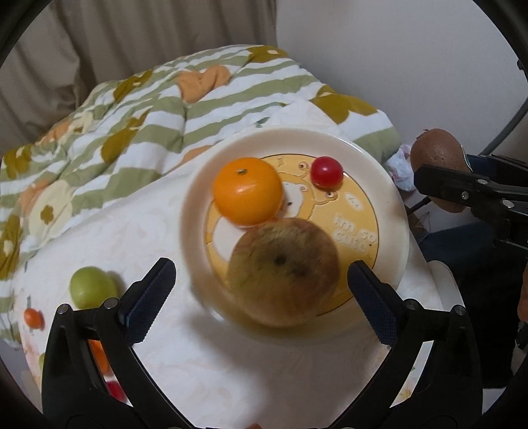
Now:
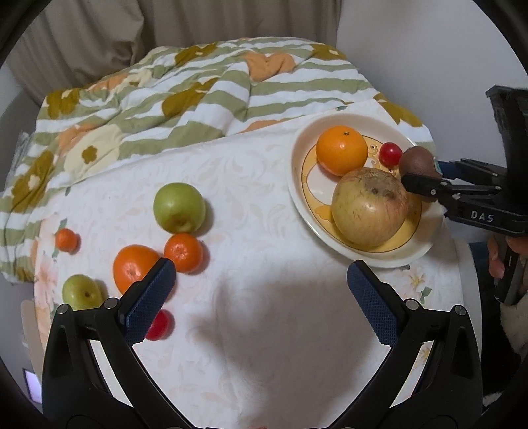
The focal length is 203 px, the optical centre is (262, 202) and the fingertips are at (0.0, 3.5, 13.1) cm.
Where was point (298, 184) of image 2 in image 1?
[195, 248]
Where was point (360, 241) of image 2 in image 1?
[268, 326]
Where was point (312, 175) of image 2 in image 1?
[219, 230]
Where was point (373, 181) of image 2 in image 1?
[275, 247]
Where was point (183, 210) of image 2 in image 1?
[90, 298]
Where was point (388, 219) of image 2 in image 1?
[296, 310]
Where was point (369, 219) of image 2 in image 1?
[266, 310]
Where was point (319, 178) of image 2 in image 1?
[228, 231]
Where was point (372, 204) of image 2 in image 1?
[268, 290]
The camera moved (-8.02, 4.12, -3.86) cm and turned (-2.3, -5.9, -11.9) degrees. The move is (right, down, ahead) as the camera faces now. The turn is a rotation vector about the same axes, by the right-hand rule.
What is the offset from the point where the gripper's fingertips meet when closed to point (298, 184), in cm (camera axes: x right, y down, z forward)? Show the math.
Same point in image 1: (195, 248)
Lens distortion: small
Without the rotation = (195, 248) rotated by (2.3, 5.9, 11.9) degrees = (211, 226)
Disparity in x = 211 - 298 = -87 px
Pixels from centre = 211 - 262 = -51 px
Depth = (focal length * move right - pixels from centre * move ahead) / disparity = (203 * (-8.02) - (-51) * (-3.86)) / (-87) = (-1628.06 - 196.86) / (-87) = -1824.92 / (-87) = 21.0 cm
Right of the camera = (x - centre x) * depth / focal length = (298 - 262) * 21.0 / 203 = 3.7 cm
Down from the camera = (y - centre y) * depth / focal length = (184 - 202) * 21.0 / 203 = -1.9 cm
Offset = (right, down, depth) - fingertips = (3.7, -1.9, 21.0) - (0.0, 3.5, 13.1) = (3.7, -5.4, 7.9) cm
Would closing now pinch that exact spot? no
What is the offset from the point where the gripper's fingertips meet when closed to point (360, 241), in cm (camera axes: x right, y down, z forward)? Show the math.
Same point in image 1: (268, 326)
Lens distortion: too large to triangulate
Depth: about 15.1 cm
Right of the camera: about 8.1 cm
Down from the camera: about 3.2 cm
Offset = (right, down, depth) - fingertips = (8.1, 3.2, 15.1) - (0.0, 3.5, 13.1) = (8.1, -0.3, 2.0) cm
Would closing now pinch that exact spot? no
